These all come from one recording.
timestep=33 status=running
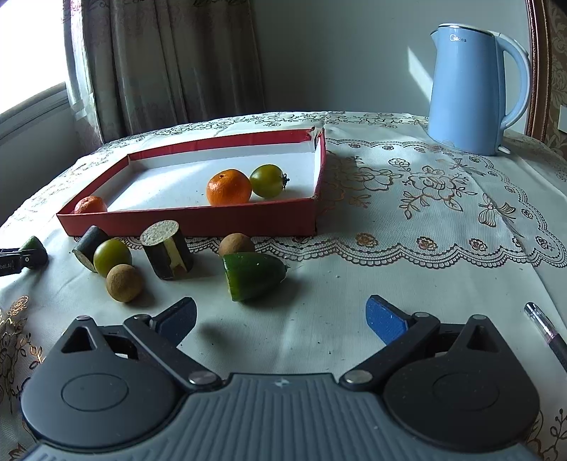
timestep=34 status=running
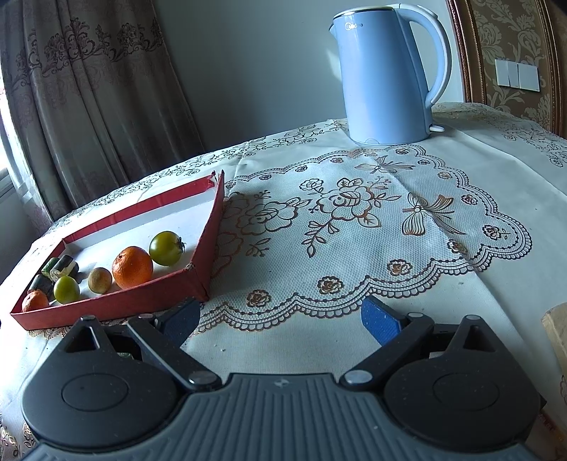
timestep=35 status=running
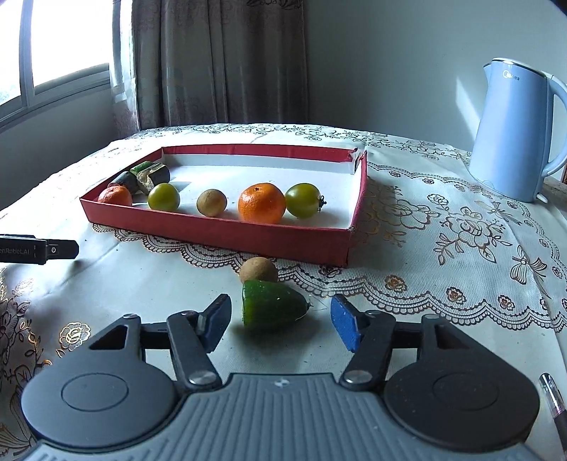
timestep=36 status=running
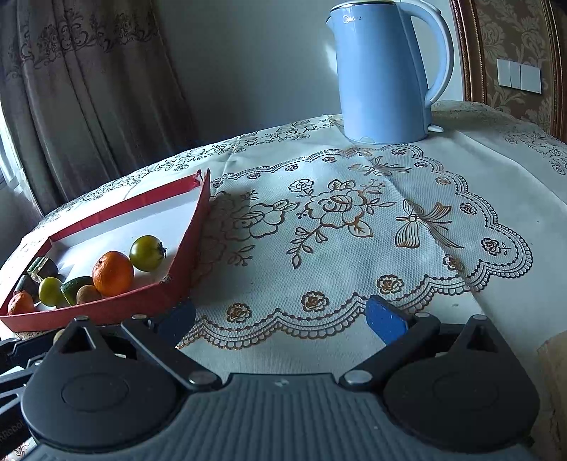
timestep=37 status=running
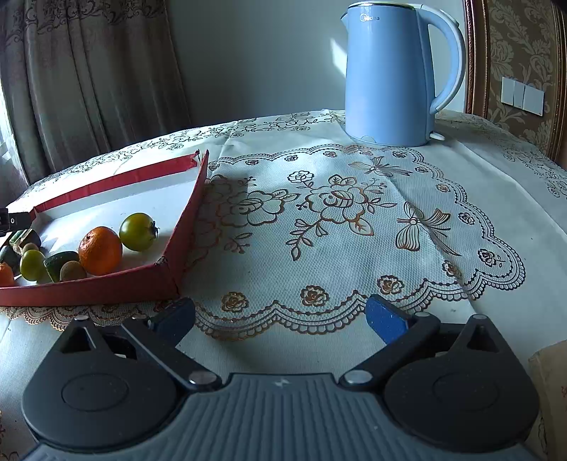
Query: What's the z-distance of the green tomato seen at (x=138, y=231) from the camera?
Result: That's 8.0 inches.
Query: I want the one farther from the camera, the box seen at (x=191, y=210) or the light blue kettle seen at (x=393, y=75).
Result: Looks like the light blue kettle.
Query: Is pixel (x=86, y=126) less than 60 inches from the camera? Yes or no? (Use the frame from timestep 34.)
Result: Yes
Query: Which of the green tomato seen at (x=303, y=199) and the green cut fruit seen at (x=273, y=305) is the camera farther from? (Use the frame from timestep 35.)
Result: The green tomato is deeper.
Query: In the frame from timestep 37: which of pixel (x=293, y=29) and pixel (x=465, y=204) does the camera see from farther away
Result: Pixel (x=293, y=29) sits farther back.
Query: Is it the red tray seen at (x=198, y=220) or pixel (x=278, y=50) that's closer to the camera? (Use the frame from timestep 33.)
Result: The red tray seen at (x=198, y=220) is in front.
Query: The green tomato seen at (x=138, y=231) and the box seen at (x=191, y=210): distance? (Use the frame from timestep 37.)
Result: Close to 2.0 inches.
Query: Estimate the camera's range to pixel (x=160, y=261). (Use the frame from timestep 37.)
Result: Roughly 6.1 inches.
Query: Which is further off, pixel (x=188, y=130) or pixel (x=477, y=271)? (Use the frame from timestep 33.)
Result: I think pixel (x=188, y=130).
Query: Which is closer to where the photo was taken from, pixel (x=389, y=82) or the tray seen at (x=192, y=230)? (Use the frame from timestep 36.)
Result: Closer: the tray seen at (x=192, y=230)
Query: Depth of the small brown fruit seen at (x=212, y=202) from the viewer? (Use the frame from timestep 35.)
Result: About 9.9 inches.
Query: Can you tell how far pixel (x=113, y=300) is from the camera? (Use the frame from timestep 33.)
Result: 6.9 inches, roughly.
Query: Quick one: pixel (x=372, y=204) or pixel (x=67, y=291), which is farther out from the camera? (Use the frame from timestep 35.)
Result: pixel (x=372, y=204)
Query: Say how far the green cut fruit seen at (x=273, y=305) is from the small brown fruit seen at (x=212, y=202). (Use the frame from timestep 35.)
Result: ~5.6 inches
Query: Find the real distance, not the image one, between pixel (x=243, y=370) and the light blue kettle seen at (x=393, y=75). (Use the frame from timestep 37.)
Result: That's roughly 15.4 inches.
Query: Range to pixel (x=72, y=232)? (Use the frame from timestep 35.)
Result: Pixel (x=72, y=232) sits about 10.1 inches away.
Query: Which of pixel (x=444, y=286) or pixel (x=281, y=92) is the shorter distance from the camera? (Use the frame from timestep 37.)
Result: It's pixel (x=444, y=286).
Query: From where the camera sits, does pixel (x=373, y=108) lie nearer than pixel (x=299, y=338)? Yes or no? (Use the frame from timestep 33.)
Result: No
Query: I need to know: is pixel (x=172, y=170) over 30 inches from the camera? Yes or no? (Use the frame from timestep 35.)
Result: No
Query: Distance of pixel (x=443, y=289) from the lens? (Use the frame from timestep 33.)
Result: I'd estimate 6.2 inches.
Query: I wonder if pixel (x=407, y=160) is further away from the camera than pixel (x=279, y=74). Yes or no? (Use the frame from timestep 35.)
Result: No
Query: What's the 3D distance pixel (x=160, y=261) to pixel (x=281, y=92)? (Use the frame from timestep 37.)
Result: Looks like 39.4 inches.
